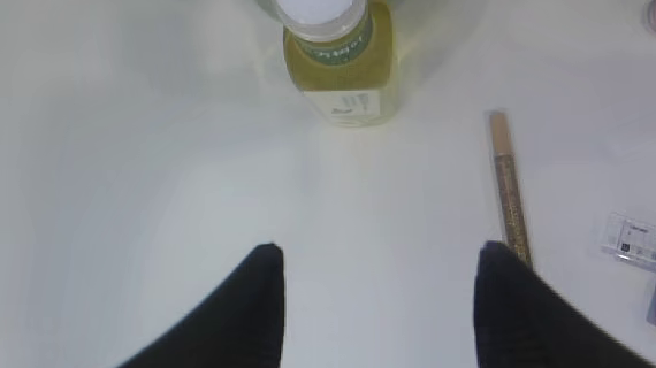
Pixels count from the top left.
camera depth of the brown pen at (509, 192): 0.407 meters.
